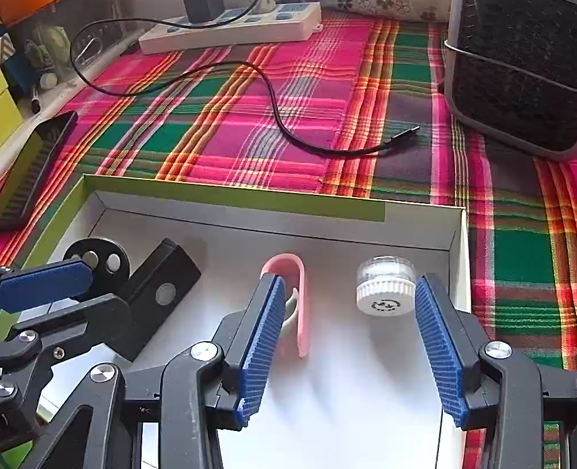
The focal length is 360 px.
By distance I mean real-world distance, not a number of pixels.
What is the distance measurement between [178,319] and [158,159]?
141 millimetres

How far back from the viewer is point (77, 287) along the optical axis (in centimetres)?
15.9

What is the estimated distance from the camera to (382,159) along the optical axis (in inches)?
8.71

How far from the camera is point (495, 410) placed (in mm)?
61

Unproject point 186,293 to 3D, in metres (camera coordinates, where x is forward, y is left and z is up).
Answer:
(0.186, 0.056, -0.032)

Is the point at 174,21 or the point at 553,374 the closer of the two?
the point at 553,374

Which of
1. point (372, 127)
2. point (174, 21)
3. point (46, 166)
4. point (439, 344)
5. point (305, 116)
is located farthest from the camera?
point (174, 21)

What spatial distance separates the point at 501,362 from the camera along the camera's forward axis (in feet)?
0.226

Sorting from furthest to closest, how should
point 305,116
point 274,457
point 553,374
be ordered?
point 305,116, point 274,457, point 553,374

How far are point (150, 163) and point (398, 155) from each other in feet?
0.620

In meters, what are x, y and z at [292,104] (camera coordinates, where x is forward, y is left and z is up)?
(0.278, -0.001, 0.106)

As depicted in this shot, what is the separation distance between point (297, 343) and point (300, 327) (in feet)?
0.057

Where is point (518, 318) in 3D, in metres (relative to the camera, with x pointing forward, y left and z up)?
(0.143, -0.109, -0.045)

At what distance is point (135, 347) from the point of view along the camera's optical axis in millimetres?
165

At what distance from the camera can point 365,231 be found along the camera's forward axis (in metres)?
0.176

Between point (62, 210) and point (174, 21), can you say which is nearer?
point (62, 210)

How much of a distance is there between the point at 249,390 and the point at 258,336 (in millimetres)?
17

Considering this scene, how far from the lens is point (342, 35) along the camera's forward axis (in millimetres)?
356

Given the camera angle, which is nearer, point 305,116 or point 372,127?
point 372,127

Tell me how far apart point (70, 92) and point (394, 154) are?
48.5cm

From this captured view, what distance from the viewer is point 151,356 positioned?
16.9 centimetres

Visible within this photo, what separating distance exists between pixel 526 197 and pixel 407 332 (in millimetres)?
116

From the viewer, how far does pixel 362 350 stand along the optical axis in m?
0.153
